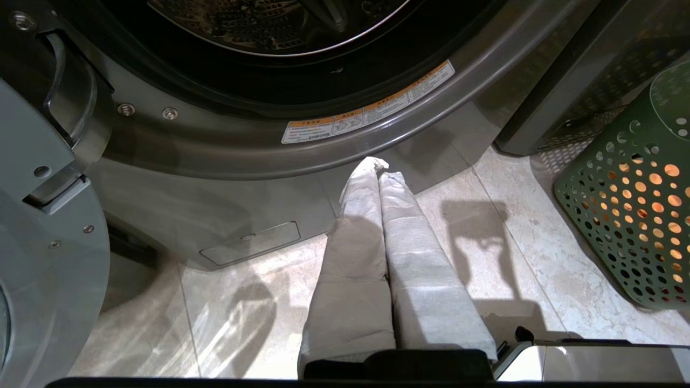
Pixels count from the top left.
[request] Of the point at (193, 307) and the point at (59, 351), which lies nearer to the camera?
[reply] The point at (59, 351)
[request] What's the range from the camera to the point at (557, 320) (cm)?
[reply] 67.8 cm
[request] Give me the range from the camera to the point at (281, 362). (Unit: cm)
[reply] 63.1 cm
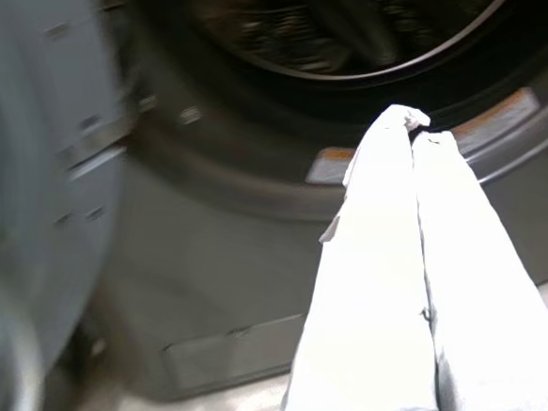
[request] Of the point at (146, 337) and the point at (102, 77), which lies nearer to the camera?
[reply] The point at (102, 77)
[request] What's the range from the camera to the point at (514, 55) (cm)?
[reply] 58.1 cm
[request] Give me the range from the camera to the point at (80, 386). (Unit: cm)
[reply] 78.3 cm
